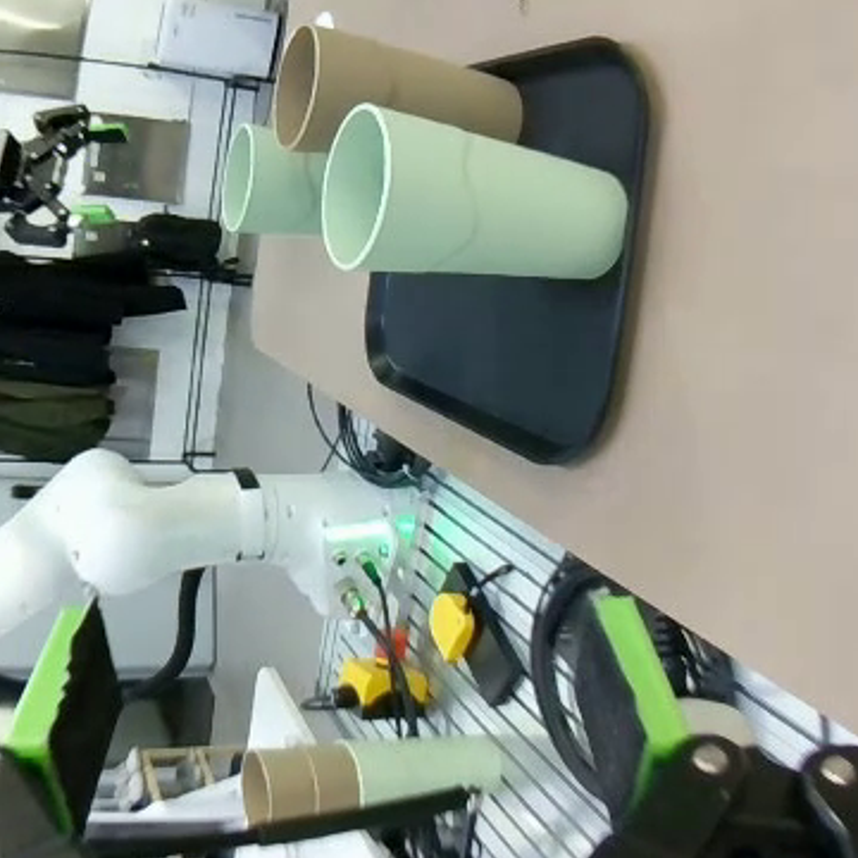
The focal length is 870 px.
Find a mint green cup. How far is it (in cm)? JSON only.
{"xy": [423, 196], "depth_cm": 40.9}
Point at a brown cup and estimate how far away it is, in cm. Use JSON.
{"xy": [332, 72], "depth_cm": 50.7}
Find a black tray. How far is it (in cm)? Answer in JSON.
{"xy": [501, 353], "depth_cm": 59.5}
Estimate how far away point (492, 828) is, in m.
0.79
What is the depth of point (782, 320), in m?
0.37
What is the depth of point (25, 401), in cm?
380.8
